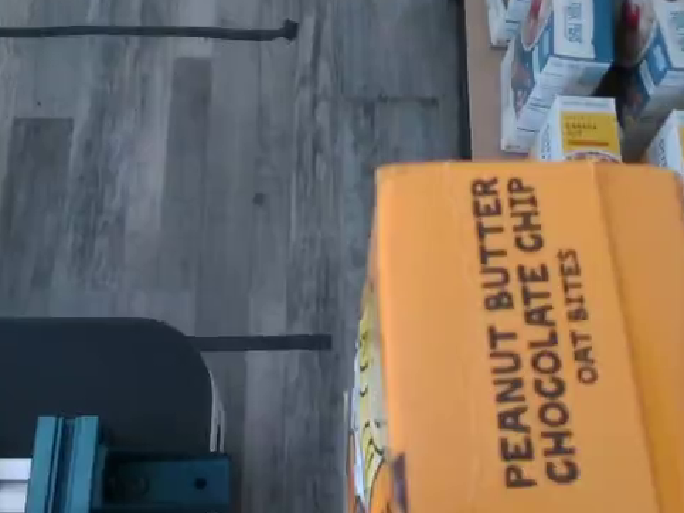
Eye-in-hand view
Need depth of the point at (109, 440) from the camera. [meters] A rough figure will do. 0.66m
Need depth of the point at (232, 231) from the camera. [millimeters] 1103mm
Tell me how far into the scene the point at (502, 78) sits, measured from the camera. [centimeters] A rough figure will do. 111cm
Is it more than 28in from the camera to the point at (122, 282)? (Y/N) Y
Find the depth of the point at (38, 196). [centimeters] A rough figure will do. 112cm
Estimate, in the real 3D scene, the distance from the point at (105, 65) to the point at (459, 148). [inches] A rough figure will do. 20in
